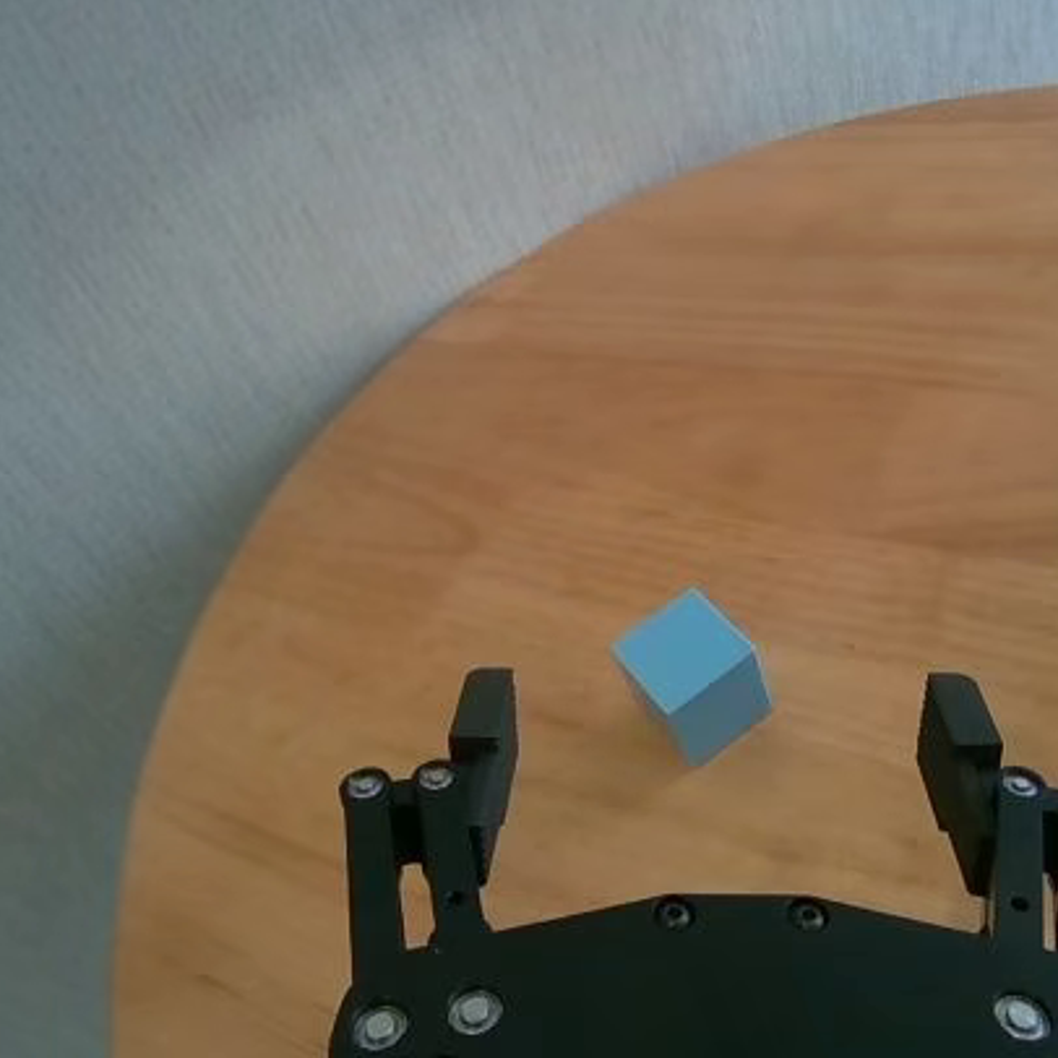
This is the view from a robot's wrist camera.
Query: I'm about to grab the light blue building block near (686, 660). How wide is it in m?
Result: I'd put it at 0.032 m.
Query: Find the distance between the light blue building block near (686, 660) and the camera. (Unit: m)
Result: That's 0.280 m.
